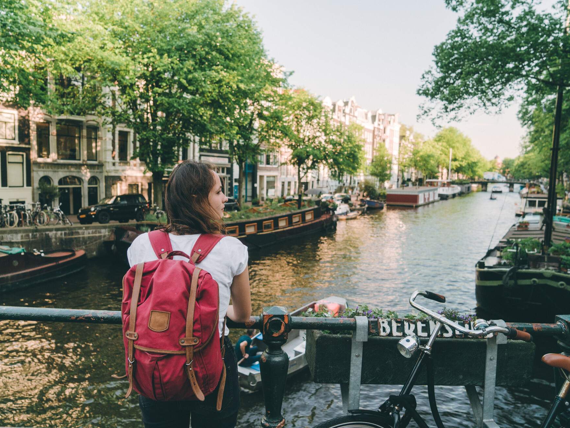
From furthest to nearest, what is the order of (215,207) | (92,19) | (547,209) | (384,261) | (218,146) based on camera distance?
(218,146) → (384,261) → (92,19) → (547,209) → (215,207)

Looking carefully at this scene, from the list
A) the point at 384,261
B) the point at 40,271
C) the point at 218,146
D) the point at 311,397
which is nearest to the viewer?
the point at 311,397

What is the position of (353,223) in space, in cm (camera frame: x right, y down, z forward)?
(573, 84, 3915)

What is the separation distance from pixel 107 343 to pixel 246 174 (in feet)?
116

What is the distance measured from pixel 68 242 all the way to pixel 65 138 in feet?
35.8

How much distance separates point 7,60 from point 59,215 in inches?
296

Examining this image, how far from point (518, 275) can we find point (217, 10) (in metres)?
18.3

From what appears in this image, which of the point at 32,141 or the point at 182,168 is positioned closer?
the point at 182,168

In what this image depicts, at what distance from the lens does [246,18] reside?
2512 cm

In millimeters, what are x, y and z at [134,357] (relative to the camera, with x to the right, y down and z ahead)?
(-567, 541, 1763)

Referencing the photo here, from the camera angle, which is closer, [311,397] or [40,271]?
[311,397]

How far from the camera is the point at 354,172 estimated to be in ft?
152

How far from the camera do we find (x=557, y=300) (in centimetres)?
1203

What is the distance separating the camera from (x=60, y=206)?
27.8m

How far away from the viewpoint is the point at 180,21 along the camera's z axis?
2198 centimetres

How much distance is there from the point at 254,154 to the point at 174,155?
11.0 meters

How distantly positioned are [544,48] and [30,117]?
2505 centimetres

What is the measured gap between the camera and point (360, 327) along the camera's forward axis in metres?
2.54

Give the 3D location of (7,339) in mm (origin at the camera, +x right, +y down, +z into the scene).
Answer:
(-6948, 3149, 11761)

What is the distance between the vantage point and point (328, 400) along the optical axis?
9.31 meters

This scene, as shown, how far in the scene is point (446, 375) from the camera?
2.76 m

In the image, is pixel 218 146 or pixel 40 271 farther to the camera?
pixel 218 146

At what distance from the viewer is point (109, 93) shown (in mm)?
23040
